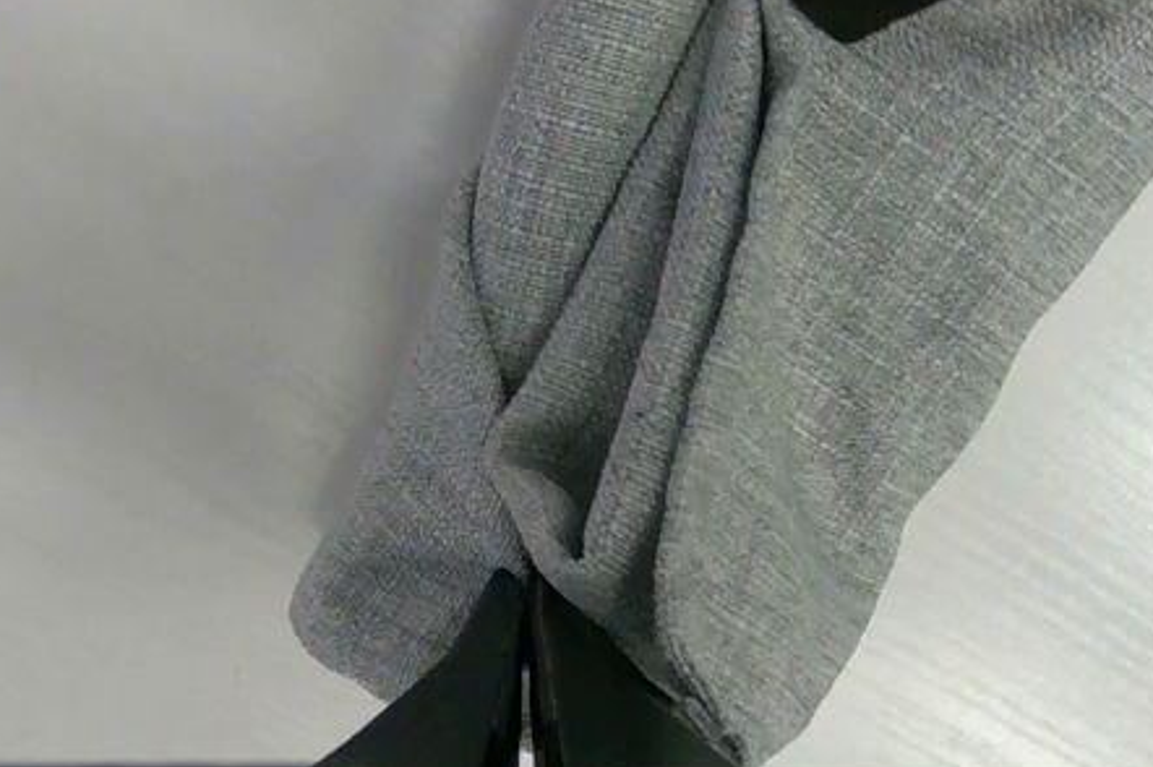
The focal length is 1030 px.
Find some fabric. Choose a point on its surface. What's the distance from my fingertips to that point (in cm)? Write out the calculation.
Where the fingertips would meet: pixel (522, 601), depth ≈ 14.9 cm
Fabric: pixel (755, 249), depth ≈ 14.0 cm
Forward = object depth - fingertip depth = 14.0 - 14.9 = -0.9 cm
Right of the fingertips ≈ 3.2 cm
Down from the fingertips ≈ -4.9 cm
Straight-line distance = √(forward² + right² + down²) = √((-0.9)² + 3.2² + (-4.9)²) = 5.9 cm
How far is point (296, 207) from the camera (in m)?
0.16
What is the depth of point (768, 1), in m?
0.13
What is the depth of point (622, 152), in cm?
13.9
